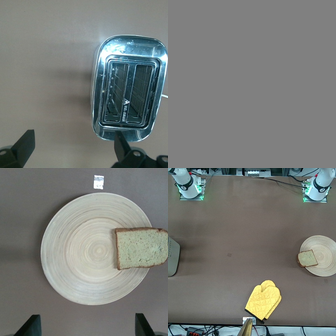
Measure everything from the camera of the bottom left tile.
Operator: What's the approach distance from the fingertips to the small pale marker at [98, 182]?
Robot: 23.8 cm
